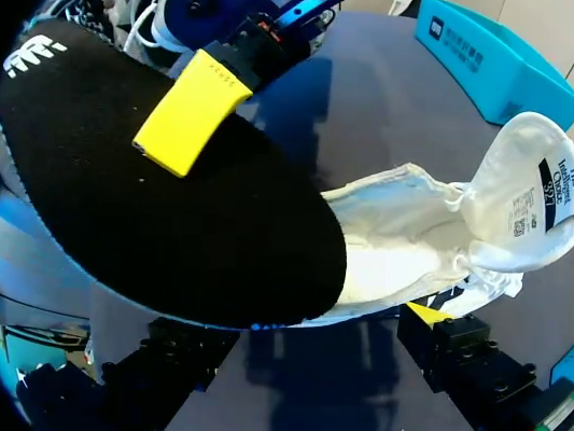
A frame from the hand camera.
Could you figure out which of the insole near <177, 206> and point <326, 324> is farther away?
Point <326, 324>.
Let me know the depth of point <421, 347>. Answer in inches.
~2.9 in.
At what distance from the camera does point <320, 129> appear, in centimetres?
~26.9 cm.
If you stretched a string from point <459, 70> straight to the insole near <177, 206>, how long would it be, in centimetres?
~49.6 cm.
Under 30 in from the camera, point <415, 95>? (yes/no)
Yes.
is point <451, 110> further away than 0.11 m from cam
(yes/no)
Yes.
